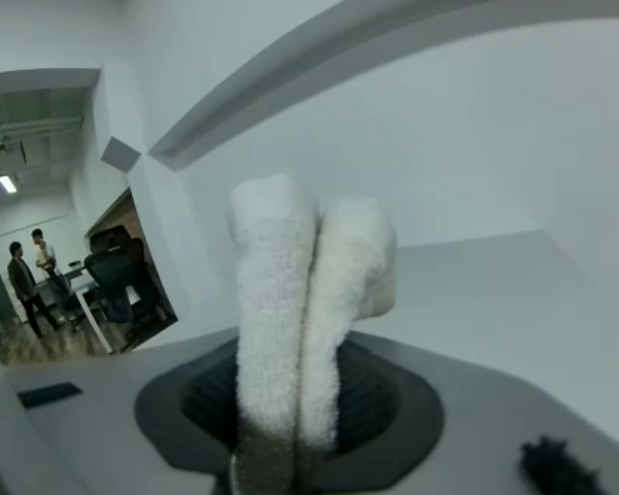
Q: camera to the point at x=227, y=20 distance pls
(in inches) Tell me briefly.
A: Depth: 20.1 inches.
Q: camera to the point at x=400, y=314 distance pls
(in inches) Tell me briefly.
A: Depth: 16.8 inches.
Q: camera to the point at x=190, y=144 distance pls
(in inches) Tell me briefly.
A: Depth: 41.3 inches.
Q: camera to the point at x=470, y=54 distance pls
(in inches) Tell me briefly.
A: Depth: 15.4 inches.
